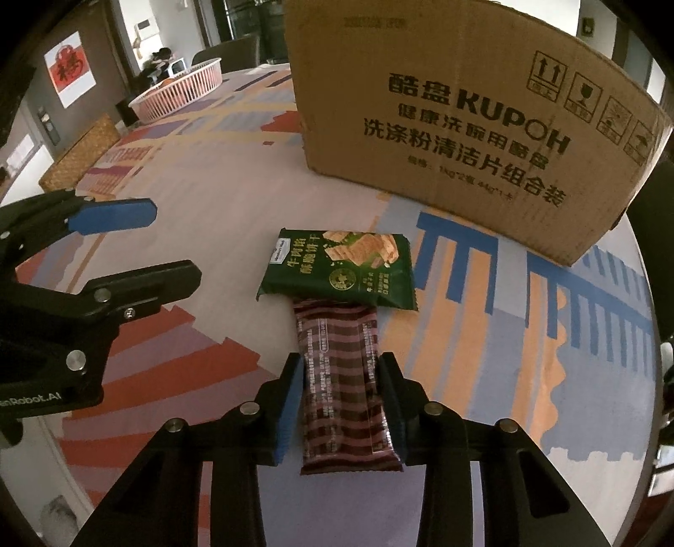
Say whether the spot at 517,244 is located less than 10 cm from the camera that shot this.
no
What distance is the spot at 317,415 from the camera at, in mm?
about 108 mm
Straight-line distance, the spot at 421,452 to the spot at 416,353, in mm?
about 71 mm
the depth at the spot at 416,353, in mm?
about 131 mm
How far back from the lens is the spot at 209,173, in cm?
about 22.5 cm
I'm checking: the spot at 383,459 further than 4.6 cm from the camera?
yes
